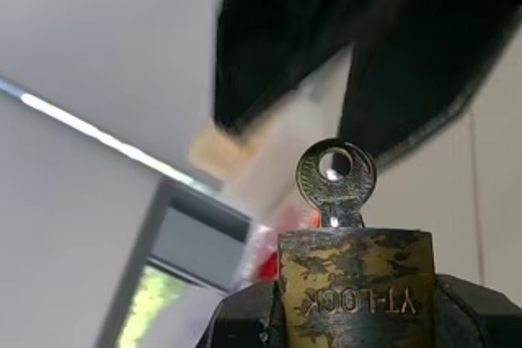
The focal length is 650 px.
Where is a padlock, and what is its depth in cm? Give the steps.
Location: (356, 286)
Opposite edges: (279, 262), (433, 262)
Size in pixels = 433 - 279 = 154 px
Real size ≈ 2.3 cm
Distance = focal length * real size / size in pixels = 650 * 2.3 / 154 = 9.7 cm
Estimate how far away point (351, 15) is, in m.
0.10
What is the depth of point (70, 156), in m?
0.97
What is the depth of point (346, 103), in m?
0.14
